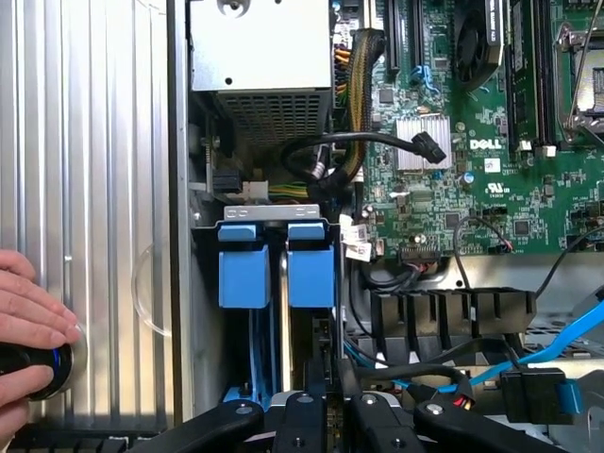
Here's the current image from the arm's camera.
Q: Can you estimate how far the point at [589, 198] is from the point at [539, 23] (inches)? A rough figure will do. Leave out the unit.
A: 6
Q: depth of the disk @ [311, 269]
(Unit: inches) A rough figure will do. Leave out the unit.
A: 7
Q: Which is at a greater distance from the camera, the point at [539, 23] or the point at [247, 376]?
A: point at [539, 23]
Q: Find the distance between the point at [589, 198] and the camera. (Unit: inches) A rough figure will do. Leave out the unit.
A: 12
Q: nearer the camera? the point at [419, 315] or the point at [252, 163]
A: point at [419, 315]
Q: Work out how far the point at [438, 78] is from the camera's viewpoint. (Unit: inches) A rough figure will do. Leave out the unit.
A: 12
